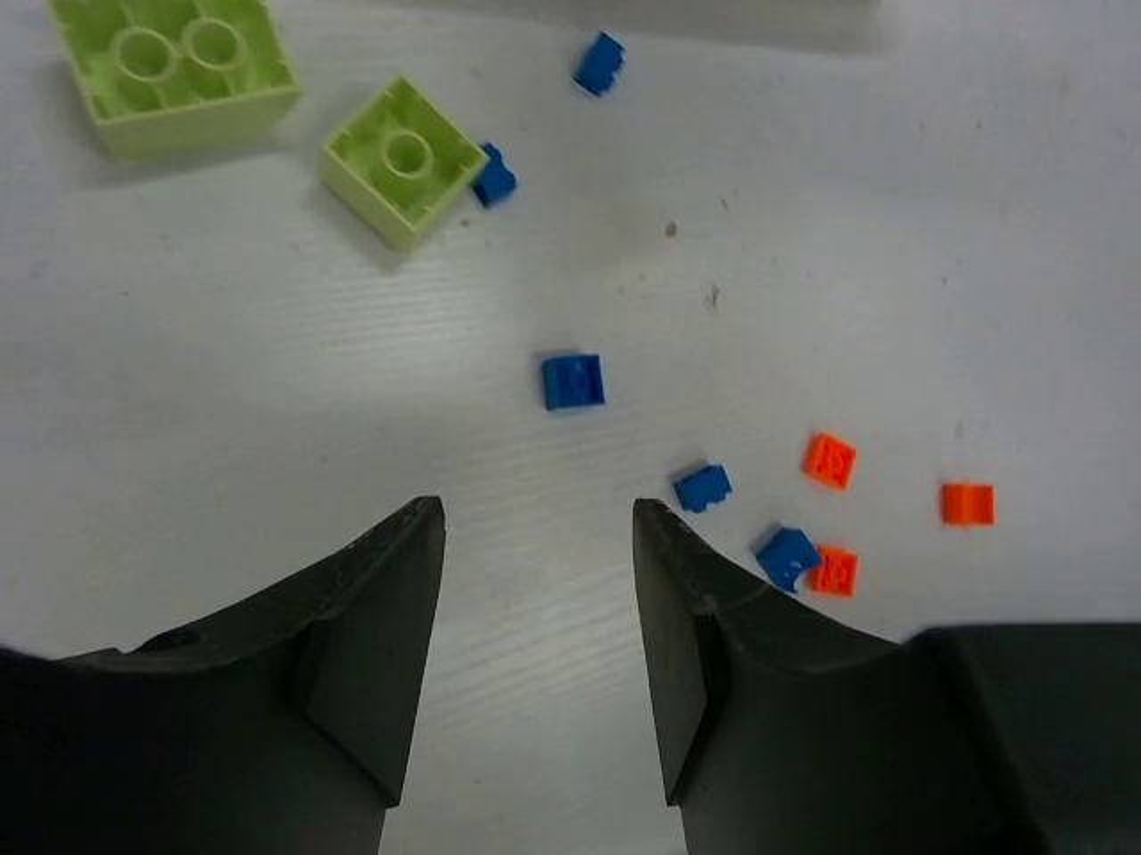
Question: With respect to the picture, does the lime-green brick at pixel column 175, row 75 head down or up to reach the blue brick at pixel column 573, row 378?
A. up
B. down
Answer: B.

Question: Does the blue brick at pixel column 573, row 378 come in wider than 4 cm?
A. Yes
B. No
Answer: B.

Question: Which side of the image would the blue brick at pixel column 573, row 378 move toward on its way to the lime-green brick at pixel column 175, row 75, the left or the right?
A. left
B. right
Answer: A.

